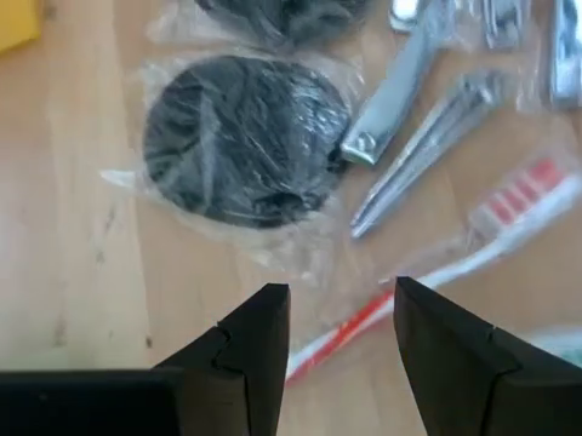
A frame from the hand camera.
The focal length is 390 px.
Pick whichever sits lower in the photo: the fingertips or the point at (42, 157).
the fingertips
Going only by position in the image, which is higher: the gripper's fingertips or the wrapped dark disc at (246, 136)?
the wrapped dark disc at (246, 136)
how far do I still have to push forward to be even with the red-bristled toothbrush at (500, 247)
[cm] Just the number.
3.7
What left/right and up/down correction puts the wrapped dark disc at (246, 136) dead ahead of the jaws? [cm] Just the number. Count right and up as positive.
[-3.6, 3.1]
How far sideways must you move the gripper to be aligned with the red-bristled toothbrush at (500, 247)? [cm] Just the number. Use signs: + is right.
6.3
